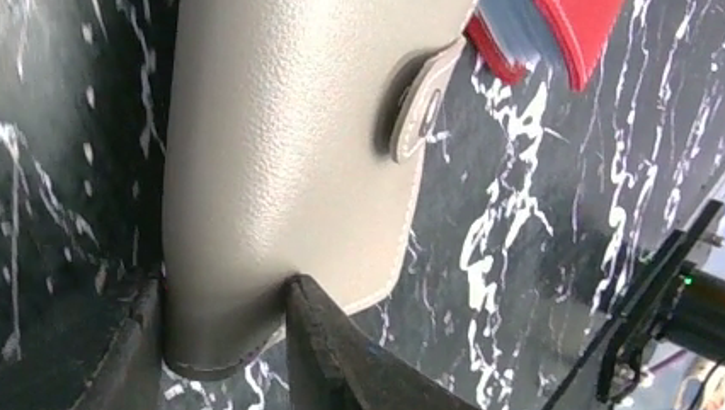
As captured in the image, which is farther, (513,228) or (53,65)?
(513,228)

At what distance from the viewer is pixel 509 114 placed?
0.271 metres

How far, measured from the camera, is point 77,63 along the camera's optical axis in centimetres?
11.9

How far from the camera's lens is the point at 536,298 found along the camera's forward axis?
37.8 cm

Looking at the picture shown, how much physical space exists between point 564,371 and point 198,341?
1.240 ft

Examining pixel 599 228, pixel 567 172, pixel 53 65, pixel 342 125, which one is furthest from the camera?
pixel 599 228

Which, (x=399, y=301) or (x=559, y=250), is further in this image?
(x=559, y=250)

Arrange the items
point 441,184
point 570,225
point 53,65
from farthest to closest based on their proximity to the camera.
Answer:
point 570,225 → point 441,184 → point 53,65

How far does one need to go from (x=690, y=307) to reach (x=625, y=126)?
0.269 m

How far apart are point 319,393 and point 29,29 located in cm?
7.3

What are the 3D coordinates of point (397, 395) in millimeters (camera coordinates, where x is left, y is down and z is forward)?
(-4, 22, 86)

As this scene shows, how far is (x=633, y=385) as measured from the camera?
649mm

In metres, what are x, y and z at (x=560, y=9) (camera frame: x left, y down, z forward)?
(-0.049, -0.049, 0.196)

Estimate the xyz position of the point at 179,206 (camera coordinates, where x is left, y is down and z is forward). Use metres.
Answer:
(0.034, 0.000, 0.133)

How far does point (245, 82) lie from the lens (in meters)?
0.122

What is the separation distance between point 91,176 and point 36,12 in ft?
0.106

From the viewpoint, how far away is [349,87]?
0.450 ft

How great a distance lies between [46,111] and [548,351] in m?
0.367

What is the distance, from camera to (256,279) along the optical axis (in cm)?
14.0

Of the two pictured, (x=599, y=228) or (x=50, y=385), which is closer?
(x=50, y=385)

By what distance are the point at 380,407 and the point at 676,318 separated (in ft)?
1.904

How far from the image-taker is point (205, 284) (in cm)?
13.8

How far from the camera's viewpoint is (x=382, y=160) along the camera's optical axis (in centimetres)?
15.7
